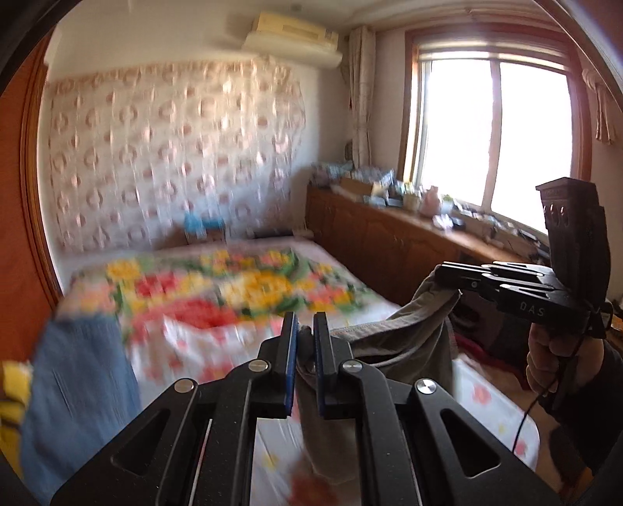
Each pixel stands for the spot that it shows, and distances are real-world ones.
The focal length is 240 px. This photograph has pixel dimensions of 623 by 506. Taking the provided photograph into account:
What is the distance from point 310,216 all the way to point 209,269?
1.29 m

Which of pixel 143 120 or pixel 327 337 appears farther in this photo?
pixel 143 120

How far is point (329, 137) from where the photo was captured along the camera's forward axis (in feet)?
6.62

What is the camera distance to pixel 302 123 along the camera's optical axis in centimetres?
184.0

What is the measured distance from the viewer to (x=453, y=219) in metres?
1.35

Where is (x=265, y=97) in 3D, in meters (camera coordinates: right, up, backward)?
(-0.321, 1.333, -1.582)

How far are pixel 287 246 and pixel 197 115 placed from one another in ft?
3.95

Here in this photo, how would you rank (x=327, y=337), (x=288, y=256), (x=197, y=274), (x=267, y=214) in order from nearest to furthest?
(x=327, y=337) < (x=197, y=274) < (x=288, y=256) < (x=267, y=214)

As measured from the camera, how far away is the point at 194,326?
0.73 m

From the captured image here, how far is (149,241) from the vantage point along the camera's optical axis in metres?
1.59

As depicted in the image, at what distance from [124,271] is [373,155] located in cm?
203.0

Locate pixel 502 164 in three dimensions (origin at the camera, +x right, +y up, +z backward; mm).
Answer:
(1331, 678, -1121)

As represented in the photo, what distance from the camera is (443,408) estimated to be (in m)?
0.05

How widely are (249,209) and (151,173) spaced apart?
0.87 metres

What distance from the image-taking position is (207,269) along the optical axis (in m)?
1.08

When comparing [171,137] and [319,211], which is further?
[319,211]

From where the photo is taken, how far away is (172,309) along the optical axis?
78.0 centimetres

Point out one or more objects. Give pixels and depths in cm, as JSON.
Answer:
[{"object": "grey-green cotton pants", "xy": [393, 343], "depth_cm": 14.9}]
